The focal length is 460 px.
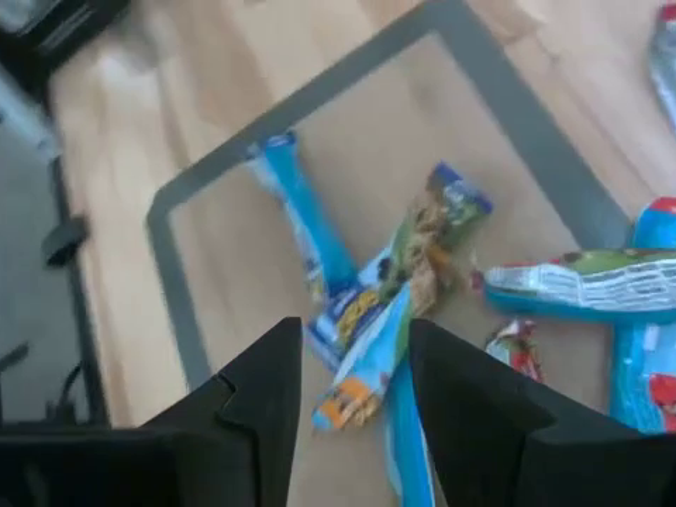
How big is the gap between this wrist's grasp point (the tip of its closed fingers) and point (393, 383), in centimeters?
14.5

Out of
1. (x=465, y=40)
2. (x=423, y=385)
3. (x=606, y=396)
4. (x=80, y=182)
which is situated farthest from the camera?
(x=80, y=182)

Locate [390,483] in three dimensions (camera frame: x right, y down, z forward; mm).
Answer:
(30, 132, 261)

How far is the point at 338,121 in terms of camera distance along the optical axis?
32.8 centimetres

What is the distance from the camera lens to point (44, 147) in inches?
17.98

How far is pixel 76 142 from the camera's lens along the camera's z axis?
0.448 meters

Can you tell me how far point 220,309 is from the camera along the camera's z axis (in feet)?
1.096

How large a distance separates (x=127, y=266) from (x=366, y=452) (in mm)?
251

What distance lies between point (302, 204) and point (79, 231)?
24.1cm

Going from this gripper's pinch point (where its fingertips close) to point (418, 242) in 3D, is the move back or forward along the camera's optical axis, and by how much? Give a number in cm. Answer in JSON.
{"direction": "forward", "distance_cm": 15.5}

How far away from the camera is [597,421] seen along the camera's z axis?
0.063m

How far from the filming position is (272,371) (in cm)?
7.6

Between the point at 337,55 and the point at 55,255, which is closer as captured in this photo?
the point at 337,55

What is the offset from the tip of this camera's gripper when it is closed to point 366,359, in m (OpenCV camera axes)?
(0.011, 0.038, 0.138)

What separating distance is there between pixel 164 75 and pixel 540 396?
43.8cm

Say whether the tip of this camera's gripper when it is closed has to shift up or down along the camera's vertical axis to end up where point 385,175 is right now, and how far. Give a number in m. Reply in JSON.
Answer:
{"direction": "up", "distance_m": 0.071}

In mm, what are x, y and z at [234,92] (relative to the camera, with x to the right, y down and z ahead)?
(-86, -133, 375)

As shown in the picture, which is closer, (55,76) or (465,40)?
(465,40)

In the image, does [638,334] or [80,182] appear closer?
[638,334]

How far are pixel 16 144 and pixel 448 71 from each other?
49.1cm

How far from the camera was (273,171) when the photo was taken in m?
0.308

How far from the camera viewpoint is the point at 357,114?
323 mm

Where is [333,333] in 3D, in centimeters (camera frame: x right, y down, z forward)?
(-0.3, 4.8, 27.5)

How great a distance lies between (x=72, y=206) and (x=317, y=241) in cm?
28.7

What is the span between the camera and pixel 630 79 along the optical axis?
25.8 cm

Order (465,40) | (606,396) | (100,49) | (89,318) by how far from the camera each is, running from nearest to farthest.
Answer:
(606,396) < (465,40) < (89,318) < (100,49)

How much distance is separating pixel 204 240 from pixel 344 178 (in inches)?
4.81
